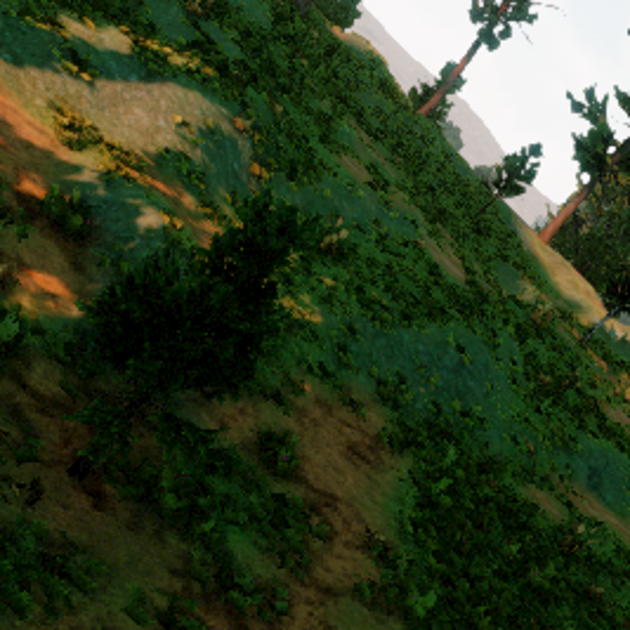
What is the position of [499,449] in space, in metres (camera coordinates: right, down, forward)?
(4.26, 3.10, 16.69)

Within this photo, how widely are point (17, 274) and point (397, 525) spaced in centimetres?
639

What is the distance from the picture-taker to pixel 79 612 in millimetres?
6690

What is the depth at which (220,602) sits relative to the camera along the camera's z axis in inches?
311

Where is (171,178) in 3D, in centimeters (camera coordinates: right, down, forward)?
(-251, -239, 1508)

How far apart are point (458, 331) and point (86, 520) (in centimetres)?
1222

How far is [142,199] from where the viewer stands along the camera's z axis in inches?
508

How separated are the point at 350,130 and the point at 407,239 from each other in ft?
15.5

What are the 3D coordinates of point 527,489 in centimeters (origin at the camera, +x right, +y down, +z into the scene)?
(468, 383, 1571)

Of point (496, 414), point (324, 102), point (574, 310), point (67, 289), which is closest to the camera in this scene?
point (67, 289)

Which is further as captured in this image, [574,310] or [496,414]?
[574,310]

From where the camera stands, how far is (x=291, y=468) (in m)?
10.9

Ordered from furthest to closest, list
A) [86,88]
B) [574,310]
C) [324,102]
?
[574,310]
[324,102]
[86,88]

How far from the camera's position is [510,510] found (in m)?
14.2

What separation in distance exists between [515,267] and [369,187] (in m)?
10.8

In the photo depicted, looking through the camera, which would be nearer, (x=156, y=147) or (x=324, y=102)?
(x=156, y=147)

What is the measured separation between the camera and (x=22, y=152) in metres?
12.7

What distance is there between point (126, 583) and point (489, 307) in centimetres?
1556

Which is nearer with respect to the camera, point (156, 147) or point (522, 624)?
point (522, 624)

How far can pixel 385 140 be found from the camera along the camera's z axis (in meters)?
30.3

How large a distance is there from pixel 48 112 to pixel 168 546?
8865mm

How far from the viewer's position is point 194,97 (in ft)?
54.4

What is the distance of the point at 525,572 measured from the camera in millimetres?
12407
